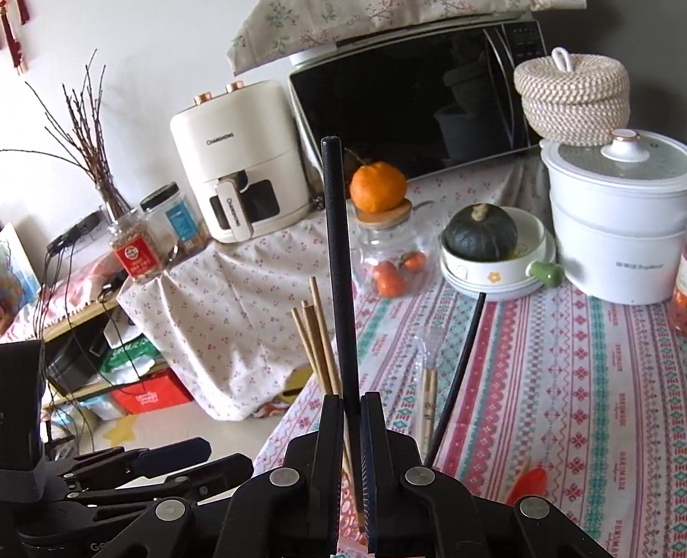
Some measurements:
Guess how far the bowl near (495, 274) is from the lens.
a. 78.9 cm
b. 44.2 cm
b. 44.2 cm
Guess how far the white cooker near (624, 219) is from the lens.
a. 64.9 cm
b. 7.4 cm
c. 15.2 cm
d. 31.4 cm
d. 31.4 cm
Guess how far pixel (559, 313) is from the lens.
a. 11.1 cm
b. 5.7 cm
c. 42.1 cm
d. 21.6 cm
c. 42.1 cm
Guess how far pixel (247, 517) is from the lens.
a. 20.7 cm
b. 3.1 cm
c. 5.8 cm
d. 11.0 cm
c. 5.8 cm
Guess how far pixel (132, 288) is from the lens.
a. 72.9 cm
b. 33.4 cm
a. 72.9 cm
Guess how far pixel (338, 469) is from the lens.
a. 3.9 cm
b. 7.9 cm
b. 7.9 cm
